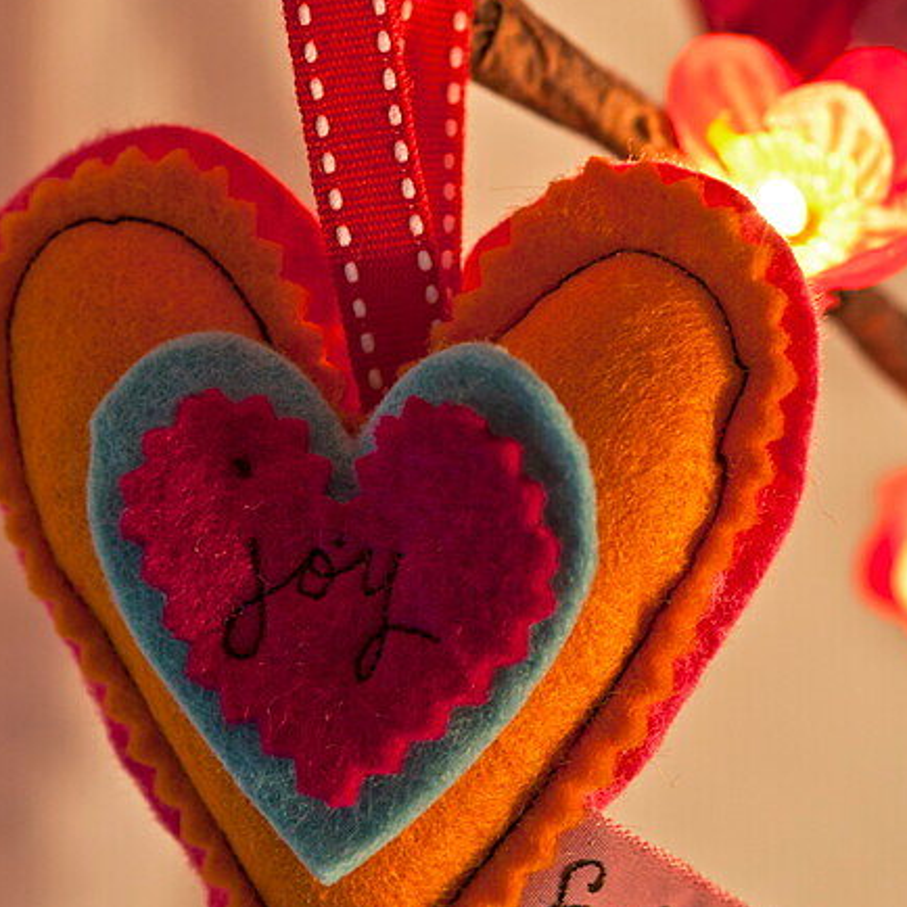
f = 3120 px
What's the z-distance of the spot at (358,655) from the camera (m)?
0.278
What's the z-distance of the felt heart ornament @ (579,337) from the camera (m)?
0.279
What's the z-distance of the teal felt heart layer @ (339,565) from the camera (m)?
0.281
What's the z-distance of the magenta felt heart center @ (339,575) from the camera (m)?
0.281
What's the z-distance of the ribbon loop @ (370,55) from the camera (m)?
0.288
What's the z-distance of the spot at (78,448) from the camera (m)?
0.296
